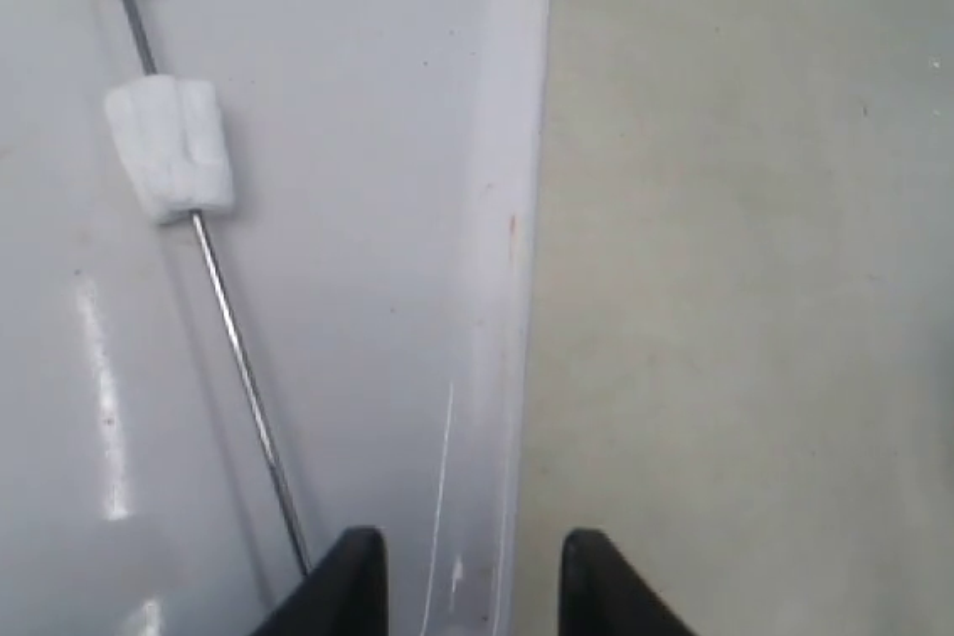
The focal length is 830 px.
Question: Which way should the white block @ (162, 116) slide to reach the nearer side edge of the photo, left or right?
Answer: left

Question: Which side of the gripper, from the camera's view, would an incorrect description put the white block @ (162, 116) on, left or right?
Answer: right

